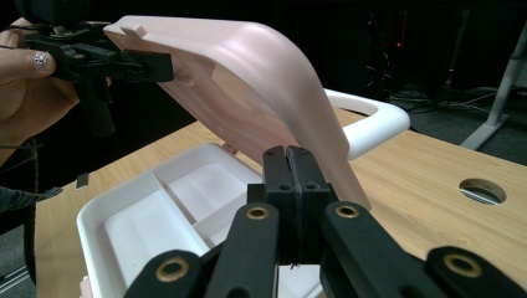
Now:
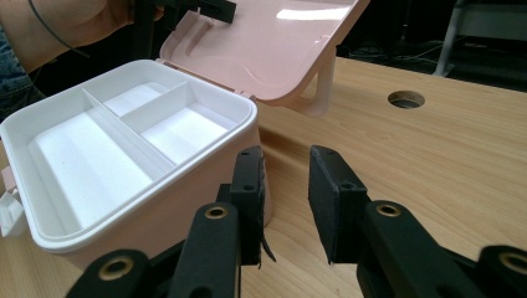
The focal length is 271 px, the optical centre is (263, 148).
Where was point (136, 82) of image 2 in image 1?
[200, 163]
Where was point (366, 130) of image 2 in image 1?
[438, 228]
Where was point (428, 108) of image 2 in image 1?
[512, 207]
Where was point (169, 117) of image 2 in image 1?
hidden
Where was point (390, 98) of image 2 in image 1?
[461, 185]
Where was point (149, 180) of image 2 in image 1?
out of view
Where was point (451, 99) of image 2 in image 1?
out of view
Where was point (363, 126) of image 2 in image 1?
[434, 221]
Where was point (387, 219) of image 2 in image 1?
on the gripper
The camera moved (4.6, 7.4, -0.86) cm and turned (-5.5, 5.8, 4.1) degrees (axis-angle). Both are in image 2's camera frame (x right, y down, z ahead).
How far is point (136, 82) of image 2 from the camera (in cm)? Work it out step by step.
Same point in image 1: (200, 163)
Lens distortion: small
With the camera's turn undone = (200, 163) rotated by (5.5, -5.8, -4.1) degrees = (171, 143)
Disparity in y = 143 - 82 = 61 px
Pixels from centre = 143 - 148 = -5 px
Depth = (focal length * move down - pixels from centre * move ahead) / disparity = (271 * 7.4 - (-5) * (-0.86)) / 61 = (2005.4 - 4.3) / 61 = 2001.1 / 61 = 32.8 cm
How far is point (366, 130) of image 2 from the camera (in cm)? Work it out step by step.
Same point in image 1: (438, 228)
Lens distortion: small
With the camera's turn undone = (438, 228) rotated by (5.5, -5.8, -4.1) degrees = (402, 186)
Disparity in y = 186 - 130 = 56 px
Pixels from centre = 186 - 148 = 38 px
Depth = (focal length * move down - pixels from centre * move ahead) / disparity = (271 * 7.4 - 38 * (-0.86)) / 56 = (2005.4 - (-32.68)) / 56 = 2038.08 / 56 = 36.4 cm
